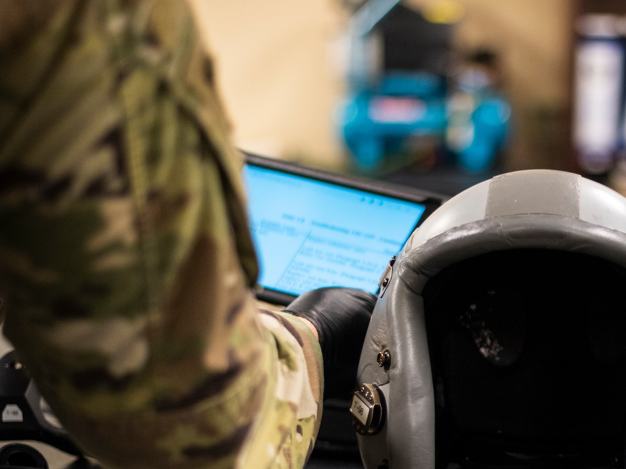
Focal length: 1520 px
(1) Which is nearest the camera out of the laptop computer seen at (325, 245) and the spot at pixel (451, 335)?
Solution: the spot at pixel (451, 335)
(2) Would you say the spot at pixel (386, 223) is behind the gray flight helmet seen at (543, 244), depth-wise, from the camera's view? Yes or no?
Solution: yes
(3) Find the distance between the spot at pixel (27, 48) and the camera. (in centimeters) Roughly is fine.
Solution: 85 cm
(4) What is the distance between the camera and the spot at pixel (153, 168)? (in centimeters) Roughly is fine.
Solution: 88 cm
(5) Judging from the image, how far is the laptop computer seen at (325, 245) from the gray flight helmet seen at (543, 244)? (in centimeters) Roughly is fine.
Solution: 34 cm
